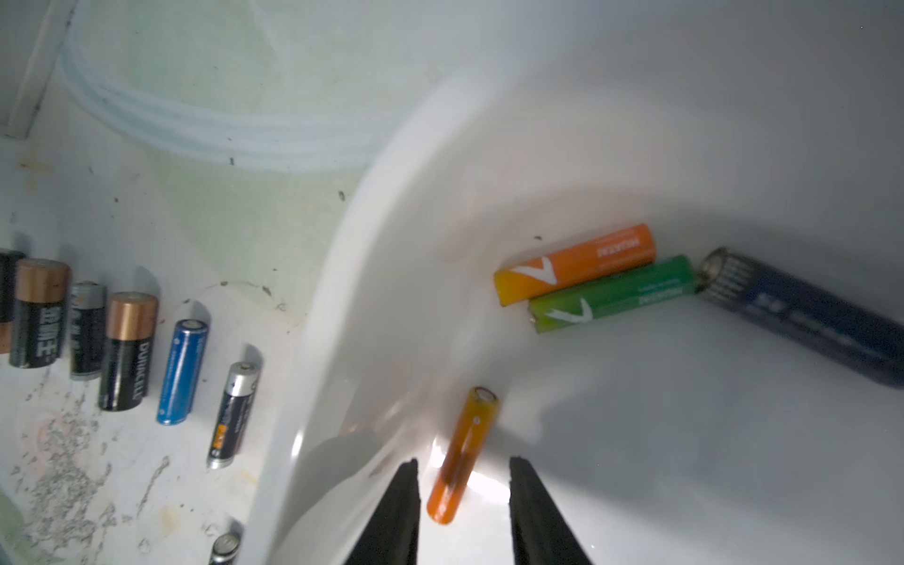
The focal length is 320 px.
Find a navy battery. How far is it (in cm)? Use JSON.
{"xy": [798, 310], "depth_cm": 7.6}
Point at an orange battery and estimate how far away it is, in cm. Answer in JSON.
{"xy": [619, 252], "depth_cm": 9.0}
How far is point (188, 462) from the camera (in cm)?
14.8
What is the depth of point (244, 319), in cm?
13.3
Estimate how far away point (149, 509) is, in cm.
15.8
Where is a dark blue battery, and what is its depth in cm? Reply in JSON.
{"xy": [189, 336], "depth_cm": 13.1}
